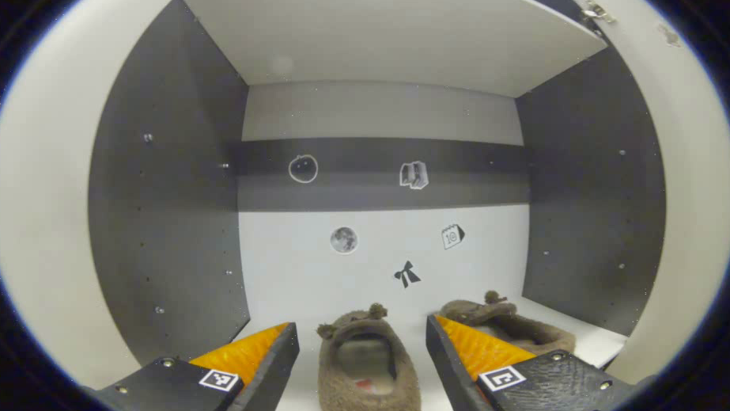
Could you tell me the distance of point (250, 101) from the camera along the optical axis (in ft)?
1.232

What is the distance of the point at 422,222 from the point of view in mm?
419

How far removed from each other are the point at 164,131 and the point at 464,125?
458 mm

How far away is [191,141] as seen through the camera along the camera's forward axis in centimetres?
22.5

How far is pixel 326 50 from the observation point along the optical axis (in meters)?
0.297

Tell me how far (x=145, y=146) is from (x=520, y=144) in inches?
22.84

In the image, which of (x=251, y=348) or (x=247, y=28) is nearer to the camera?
(x=251, y=348)

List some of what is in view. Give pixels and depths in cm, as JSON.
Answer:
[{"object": "calendar sticker", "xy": [452, 236], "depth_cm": 42.5}]

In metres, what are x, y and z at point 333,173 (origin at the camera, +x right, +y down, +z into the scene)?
(-0.051, -0.058, 0.401)

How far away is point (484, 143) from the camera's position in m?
0.425

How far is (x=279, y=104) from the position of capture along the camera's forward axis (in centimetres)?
38.4

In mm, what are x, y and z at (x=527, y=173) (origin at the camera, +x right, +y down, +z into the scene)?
(330, -69, 431)

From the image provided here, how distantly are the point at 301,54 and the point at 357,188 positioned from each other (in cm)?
25.7

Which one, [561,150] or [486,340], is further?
[561,150]

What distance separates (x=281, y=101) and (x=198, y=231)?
279mm

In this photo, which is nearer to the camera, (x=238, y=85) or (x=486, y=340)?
(x=486, y=340)

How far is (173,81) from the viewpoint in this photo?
0.164 metres

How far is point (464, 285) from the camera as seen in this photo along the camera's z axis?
1.409 ft
